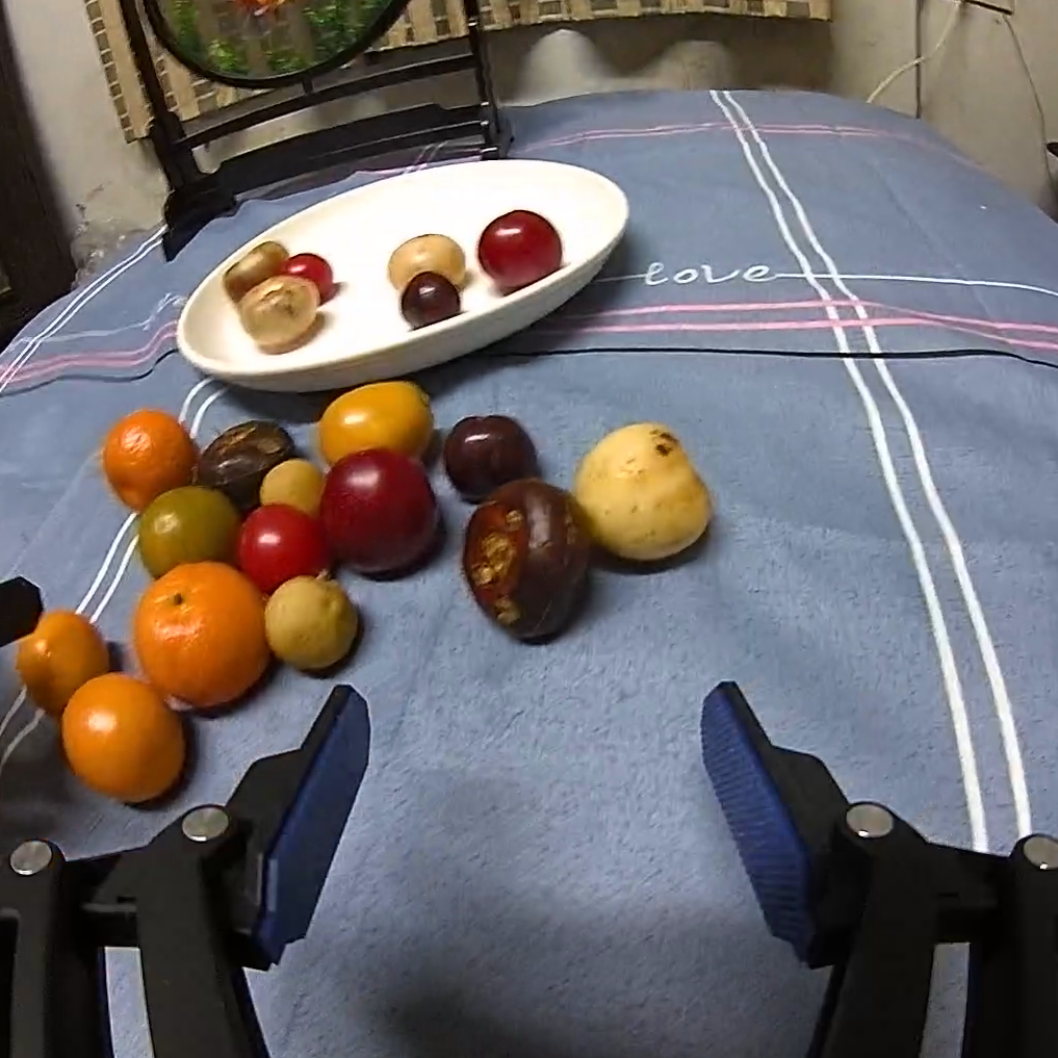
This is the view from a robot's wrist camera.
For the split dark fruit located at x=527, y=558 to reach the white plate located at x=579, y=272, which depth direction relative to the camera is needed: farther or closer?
farther
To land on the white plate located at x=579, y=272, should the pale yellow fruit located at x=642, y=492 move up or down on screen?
up
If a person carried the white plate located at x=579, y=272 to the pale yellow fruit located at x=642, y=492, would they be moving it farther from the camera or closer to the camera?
closer
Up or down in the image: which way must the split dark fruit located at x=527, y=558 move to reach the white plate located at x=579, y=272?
up
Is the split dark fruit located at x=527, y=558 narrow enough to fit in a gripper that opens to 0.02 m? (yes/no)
no
